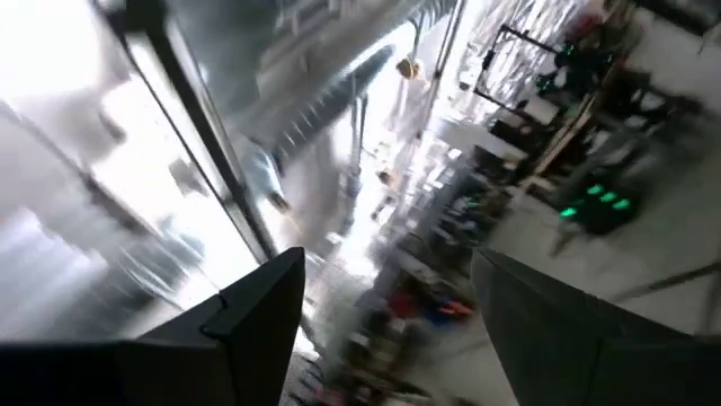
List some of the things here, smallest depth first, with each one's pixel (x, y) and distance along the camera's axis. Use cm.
black metal frame: [148, 18], 128.9 cm
silver metal duct: [274, 73], 286.0 cm
black device with green lights: [586, 69], 319.2 cm
black device with green lights: [601, 208], 328.5 cm
red object: [581, 26], 354.7 cm
red object: [402, 305], 563.0 cm

